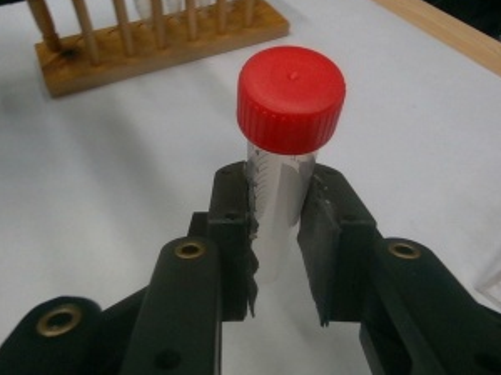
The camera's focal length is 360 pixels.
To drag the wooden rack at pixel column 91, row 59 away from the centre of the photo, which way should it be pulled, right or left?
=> left
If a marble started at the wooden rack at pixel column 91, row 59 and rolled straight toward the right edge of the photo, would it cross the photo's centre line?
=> yes
